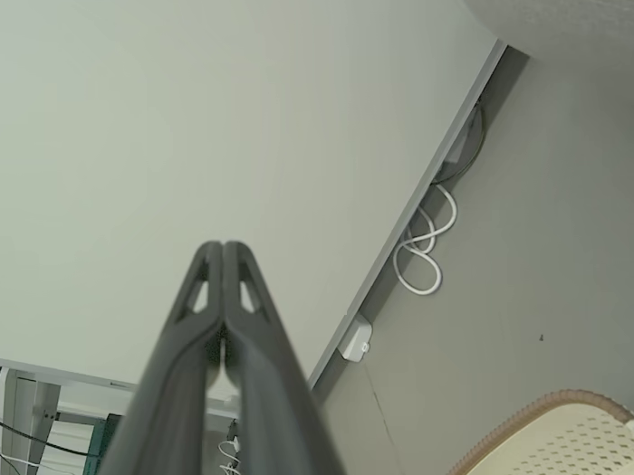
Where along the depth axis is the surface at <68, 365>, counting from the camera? 0.860 m.
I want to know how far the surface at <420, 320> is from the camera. 0.850 m.
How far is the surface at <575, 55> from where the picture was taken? 0.308 m.
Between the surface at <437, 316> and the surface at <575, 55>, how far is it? 0.566 m.
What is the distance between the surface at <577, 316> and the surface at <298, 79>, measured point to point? 0.480 m.
